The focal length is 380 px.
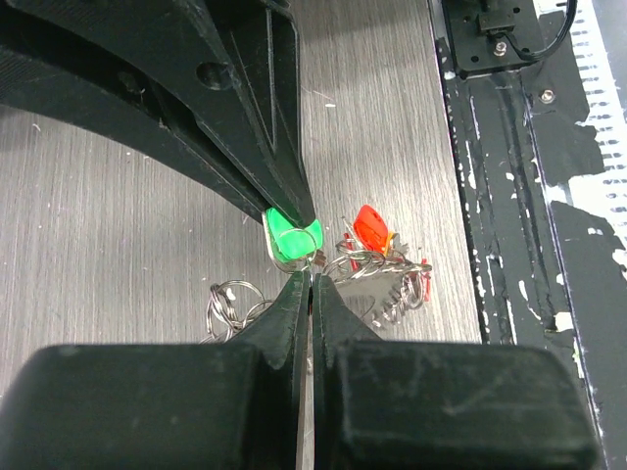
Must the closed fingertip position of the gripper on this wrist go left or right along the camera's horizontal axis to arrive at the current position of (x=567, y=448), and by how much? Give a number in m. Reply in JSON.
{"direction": "right", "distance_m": 0.022}

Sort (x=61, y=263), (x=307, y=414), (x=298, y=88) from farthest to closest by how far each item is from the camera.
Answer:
(x=61, y=263) > (x=298, y=88) > (x=307, y=414)

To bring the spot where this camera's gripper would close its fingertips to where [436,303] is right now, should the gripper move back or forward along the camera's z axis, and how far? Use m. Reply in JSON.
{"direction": "forward", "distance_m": 0.140}

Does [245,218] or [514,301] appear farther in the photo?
[245,218]

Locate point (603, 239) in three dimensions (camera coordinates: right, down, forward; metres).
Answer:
(0.212, 0.002, 0.278)

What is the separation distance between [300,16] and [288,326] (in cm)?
35.8

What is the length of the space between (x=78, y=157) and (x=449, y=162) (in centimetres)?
34.3

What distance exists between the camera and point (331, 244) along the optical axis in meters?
0.312

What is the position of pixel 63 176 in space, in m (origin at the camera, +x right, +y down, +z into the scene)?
(-0.242, -0.058, 0.367)

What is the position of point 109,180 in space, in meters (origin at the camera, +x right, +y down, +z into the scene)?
(-0.192, -0.053, 0.358)

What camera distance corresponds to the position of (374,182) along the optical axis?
1.041 ft

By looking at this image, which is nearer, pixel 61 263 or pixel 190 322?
pixel 190 322

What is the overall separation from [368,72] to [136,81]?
277 millimetres

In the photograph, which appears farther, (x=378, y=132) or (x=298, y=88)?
(x=378, y=132)

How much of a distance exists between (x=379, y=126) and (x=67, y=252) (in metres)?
0.303

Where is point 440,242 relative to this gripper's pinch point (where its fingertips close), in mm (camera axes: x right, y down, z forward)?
(101, -13, 149)

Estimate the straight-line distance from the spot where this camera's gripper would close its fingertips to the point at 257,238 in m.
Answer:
0.180

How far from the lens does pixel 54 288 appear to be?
1.125 feet

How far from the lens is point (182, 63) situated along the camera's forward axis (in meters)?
0.089

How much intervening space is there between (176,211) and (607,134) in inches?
14.04

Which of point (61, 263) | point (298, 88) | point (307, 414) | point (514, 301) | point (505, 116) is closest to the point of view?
point (307, 414)

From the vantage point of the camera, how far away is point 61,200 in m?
0.362

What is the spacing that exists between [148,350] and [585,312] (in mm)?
317

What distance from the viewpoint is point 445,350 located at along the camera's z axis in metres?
0.035

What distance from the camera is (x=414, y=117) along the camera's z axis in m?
0.324

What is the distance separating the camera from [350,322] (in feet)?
0.307

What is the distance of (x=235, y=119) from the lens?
0.109 metres
